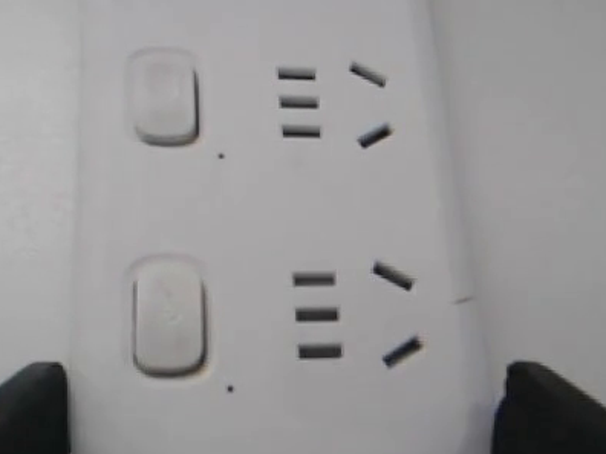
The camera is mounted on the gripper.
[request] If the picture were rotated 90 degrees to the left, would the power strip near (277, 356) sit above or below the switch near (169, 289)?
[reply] above
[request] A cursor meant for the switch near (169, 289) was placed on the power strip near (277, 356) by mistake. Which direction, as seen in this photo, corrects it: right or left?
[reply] left
